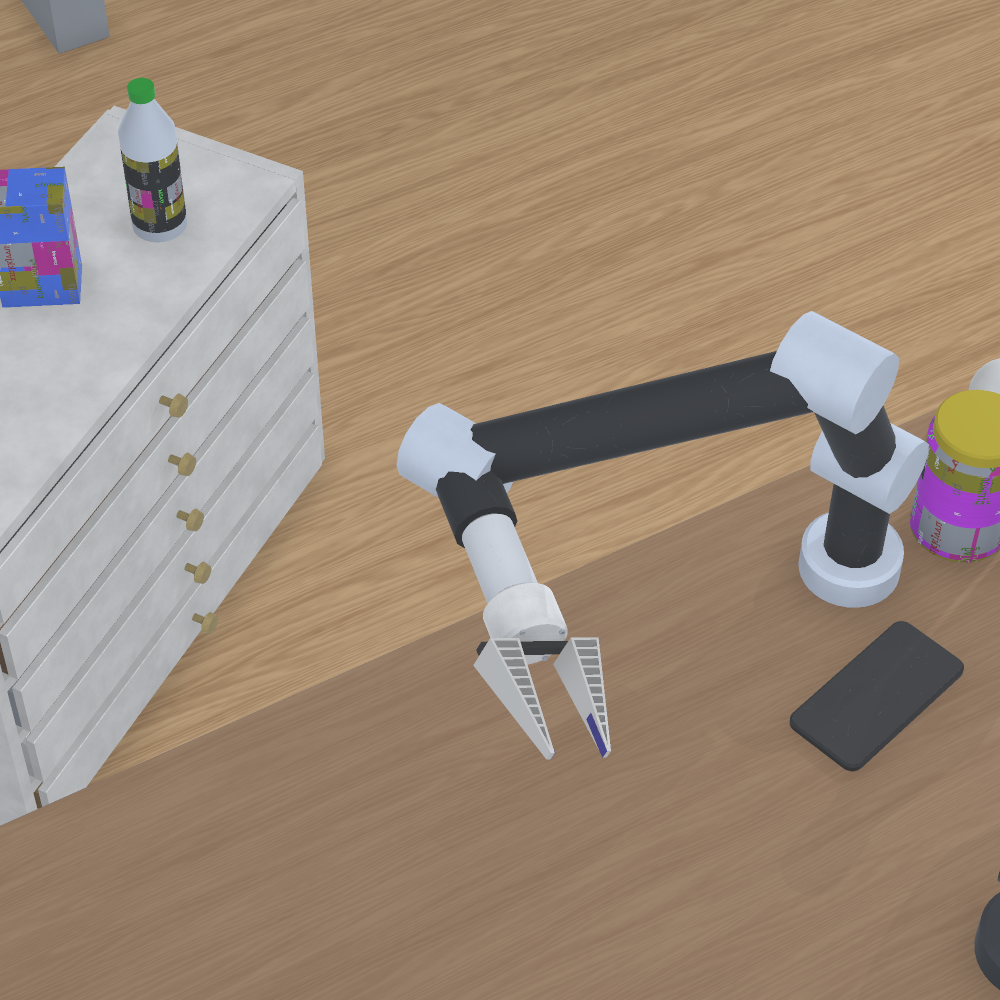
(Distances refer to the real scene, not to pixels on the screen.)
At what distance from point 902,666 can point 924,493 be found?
155 millimetres

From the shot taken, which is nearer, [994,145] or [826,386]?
[826,386]

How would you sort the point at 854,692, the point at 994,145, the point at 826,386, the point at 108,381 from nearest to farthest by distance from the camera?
the point at 826,386
the point at 854,692
the point at 108,381
the point at 994,145

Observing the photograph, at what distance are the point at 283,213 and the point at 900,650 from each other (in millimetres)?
1136

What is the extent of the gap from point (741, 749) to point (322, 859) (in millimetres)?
352

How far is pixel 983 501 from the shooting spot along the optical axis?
6.587 feet

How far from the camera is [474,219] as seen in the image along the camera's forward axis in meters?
3.578

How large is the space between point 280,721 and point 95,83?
2051 mm

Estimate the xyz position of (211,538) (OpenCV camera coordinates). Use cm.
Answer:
(-35.9, 4.8, 297.7)

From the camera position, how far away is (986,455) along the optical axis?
1.972 meters

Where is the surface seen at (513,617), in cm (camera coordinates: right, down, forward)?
(1.0, 8.7, 176.5)

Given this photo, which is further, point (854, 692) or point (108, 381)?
point (108, 381)

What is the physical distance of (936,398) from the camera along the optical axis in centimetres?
334.5

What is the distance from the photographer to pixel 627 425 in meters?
1.810

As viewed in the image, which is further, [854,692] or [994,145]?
[994,145]

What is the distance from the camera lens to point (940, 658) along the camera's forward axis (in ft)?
6.559

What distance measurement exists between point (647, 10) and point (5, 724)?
5.933 ft

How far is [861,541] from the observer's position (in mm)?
2001

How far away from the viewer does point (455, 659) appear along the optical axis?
2.006 metres

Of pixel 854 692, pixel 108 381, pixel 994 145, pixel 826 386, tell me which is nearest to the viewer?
pixel 826 386

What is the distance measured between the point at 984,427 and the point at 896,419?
133.5 centimetres

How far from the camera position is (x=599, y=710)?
1758 mm

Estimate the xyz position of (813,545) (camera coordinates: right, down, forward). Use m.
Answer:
(0.268, 0.039, 2.043)
